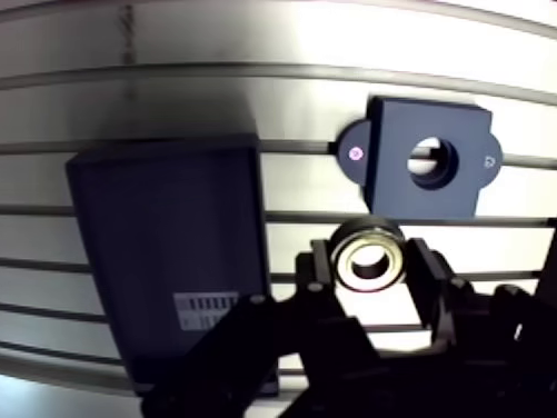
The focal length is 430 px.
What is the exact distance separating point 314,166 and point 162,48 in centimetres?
12.6

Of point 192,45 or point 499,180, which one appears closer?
point 192,45

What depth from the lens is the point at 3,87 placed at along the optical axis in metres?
0.26

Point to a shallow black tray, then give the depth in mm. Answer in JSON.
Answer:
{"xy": [158, 222], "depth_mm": 291}

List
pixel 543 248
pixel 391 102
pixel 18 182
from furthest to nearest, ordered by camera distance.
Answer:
pixel 543 248, pixel 18 182, pixel 391 102

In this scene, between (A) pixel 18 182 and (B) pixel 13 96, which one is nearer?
(B) pixel 13 96

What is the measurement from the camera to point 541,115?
265 mm

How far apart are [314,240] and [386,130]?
4.19 inches

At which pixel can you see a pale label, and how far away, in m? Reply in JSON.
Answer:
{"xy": [209, 307], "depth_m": 0.319}

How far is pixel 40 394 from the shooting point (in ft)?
1.18

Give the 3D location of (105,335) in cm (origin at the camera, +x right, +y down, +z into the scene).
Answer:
(-15.3, 11.0, 34.1)

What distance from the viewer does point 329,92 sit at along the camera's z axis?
0.26 meters

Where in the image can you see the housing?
(427, 156)

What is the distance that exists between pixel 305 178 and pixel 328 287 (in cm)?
15.7

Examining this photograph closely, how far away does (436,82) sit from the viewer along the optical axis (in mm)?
264

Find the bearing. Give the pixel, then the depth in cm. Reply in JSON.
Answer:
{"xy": [369, 255], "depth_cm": 17.5}

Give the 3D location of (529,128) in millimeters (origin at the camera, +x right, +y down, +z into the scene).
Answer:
(183, -60, 269)

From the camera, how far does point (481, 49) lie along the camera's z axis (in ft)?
0.81

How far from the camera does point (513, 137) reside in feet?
0.89

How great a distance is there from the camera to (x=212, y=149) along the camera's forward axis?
0.26 metres

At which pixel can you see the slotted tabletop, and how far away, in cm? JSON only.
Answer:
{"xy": [215, 46], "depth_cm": 25.0}

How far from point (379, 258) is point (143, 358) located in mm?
251
